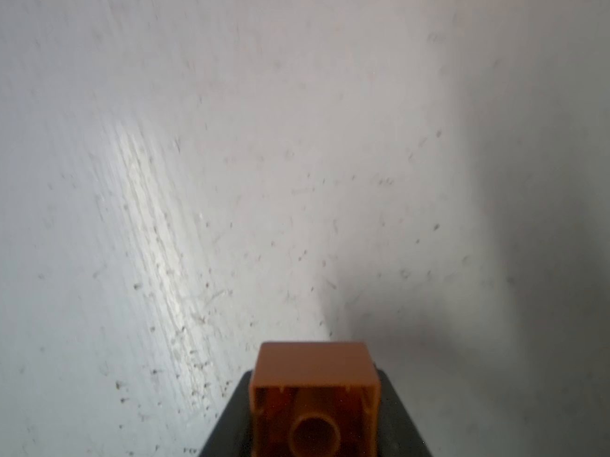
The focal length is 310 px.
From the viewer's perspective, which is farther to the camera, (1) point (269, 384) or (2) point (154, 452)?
(2) point (154, 452)

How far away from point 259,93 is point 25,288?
0.134 m

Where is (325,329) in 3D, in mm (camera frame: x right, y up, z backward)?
(9, -42, -146)

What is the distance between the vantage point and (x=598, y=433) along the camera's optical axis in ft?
0.481

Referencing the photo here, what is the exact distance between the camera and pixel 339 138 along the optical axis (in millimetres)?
140

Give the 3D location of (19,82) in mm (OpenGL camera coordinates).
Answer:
(-128, 62, -141)

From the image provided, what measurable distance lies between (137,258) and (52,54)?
95mm

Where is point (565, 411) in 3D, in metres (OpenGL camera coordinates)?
(0.120, -0.078, -0.146)

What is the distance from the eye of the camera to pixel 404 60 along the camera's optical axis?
0.450 ft

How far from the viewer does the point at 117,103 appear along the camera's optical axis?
0.463ft

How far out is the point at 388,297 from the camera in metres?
0.144

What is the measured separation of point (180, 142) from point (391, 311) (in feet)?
0.392

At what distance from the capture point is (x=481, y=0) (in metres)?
0.134

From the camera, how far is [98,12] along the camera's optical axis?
138 mm

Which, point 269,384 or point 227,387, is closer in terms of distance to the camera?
point 269,384

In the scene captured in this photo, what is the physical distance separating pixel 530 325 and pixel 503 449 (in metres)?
0.055

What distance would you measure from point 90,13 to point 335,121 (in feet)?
0.392

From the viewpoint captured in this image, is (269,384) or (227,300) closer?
(269,384)

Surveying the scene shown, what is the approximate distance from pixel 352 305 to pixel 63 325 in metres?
0.131

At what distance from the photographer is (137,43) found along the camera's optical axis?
139 millimetres

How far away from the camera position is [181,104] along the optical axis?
0.140m
